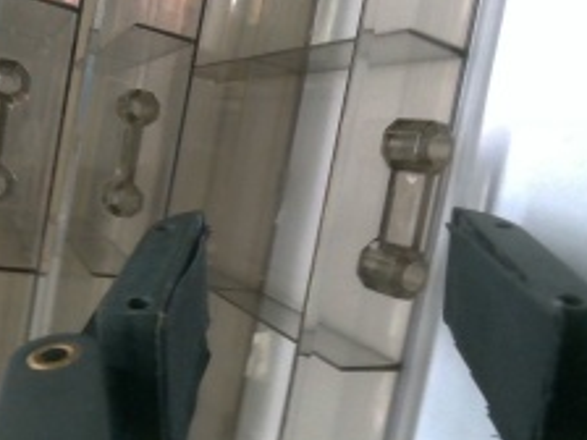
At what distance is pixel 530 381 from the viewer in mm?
70

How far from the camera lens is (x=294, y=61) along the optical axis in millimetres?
180

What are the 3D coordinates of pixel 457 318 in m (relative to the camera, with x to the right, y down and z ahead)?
(0.026, 0.016, 0.091)

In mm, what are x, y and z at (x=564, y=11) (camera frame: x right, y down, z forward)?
(51, -39, 110)

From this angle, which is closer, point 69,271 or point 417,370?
point 417,370

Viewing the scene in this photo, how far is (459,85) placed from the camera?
12.6 cm

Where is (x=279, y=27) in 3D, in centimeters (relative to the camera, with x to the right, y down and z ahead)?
(-0.5, -6.0, 17.6)

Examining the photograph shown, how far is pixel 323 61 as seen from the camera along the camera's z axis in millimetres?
177

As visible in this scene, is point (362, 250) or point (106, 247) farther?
point (106, 247)

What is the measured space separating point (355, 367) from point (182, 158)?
0.266ft

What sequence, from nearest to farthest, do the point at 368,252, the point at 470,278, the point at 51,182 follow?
the point at 470,278
the point at 368,252
the point at 51,182

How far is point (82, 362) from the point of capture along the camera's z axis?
0.064 metres

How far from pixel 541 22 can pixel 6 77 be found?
122 mm

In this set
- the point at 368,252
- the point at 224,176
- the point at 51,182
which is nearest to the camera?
the point at 368,252

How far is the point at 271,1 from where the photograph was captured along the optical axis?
0.174 m

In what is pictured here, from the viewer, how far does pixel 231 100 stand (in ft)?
0.565

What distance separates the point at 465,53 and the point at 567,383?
0.265 ft

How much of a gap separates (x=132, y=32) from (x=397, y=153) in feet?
0.279

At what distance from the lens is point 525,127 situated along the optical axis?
0.373ft

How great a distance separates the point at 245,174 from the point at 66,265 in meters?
0.059

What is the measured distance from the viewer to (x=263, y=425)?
18.0 centimetres

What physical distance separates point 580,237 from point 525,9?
1.91 inches
